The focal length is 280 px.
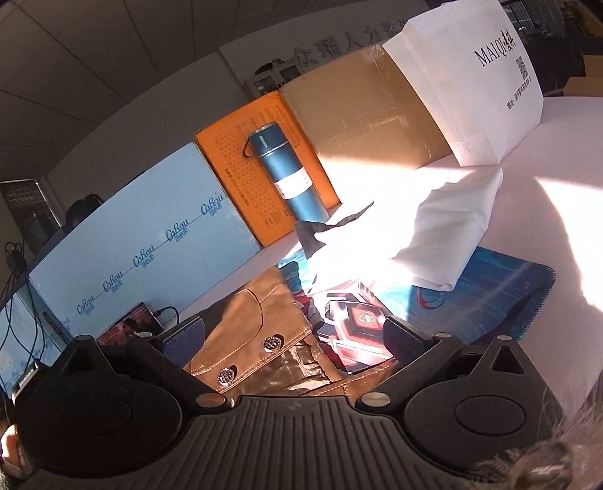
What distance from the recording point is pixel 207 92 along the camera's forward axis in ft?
11.419

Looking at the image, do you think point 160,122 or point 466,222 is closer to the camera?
point 466,222

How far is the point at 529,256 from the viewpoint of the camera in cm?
19.4

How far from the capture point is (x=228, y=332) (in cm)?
36.1

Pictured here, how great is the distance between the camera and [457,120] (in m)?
0.362

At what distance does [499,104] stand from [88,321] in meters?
0.860

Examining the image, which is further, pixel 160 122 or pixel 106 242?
pixel 160 122

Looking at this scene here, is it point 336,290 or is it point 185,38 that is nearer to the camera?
point 336,290

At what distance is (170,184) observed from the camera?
0.507 meters

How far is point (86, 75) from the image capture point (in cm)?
185.1

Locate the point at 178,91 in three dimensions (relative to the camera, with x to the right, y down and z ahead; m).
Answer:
(-1.617, -2.299, 3.360)

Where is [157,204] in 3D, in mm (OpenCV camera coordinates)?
(-259, -91, 502)

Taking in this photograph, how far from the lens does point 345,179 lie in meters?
0.560

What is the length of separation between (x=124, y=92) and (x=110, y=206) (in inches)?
141.75

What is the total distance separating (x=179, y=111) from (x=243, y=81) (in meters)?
1.022

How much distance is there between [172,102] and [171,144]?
64.3 cm

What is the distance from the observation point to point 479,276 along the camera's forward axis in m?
0.218

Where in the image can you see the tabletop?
(565, 150)
